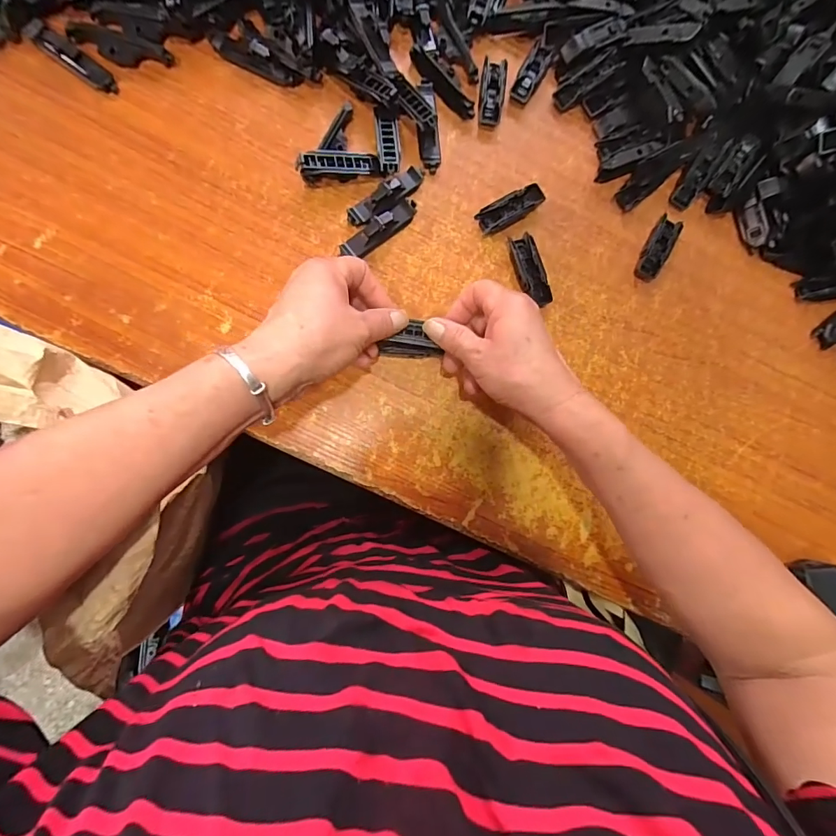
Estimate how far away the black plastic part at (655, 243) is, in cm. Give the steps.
Edges: (672, 220), (641, 280)
Physical size: about 6.4 cm
Size in pixels = sqrt((672 - 641)^2 + (280 - 220)^2) = 68 px
Focal length: about 440 px
Depth = focal length * physical size / size in pixels = 440 * 6.4 / 68 = 41.4 cm
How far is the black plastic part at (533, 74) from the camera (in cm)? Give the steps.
Edges: (549, 44), (514, 102)
Physical size: about 6.4 cm
Size in pixels = sqrt((549 - 514)^2 + (102 - 44)^2) = 68 px
Depth = focal length * physical size / size in pixels = 440 * 6.4 / 68 = 41.4 cm
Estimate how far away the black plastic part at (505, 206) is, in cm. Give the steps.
Edges: (478, 226), (542, 191)
Physical size: about 6.7 cm
Size in pixels = sqrt((542 - 478)^2 + (226 - 191)^2) = 73 px
Depth = focal length * physical size / size in pixels = 440 * 6.7 / 73 = 40.4 cm
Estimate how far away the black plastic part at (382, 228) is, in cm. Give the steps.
Edges: (341, 255), (414, 202)
Physical size: about 7.9 cm
Size in pixels = sqrt((414 - 341)^2 + (255 - 202)^2) = 90 px
Depth = focal length * physical size / size in pixels = 440 * 7.9 / 90 = 38.6 cm
